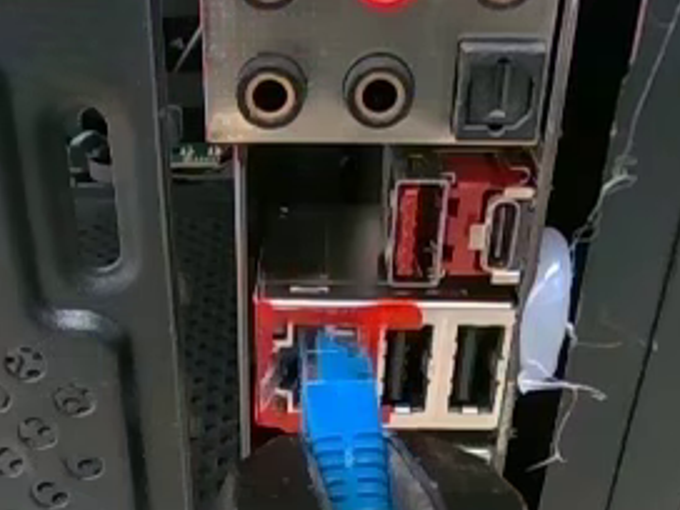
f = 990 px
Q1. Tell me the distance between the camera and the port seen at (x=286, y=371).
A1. 0.127 m

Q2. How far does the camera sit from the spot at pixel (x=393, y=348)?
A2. 0.126 m

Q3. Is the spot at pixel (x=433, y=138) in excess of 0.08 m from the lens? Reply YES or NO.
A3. YES

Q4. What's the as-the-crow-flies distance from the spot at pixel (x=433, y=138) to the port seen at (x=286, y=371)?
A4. 0.036 m

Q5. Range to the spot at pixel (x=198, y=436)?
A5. 0.133 m

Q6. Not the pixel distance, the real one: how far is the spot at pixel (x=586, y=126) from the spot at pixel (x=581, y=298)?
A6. 0.020 m

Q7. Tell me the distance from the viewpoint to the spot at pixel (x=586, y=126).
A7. 0.115 m

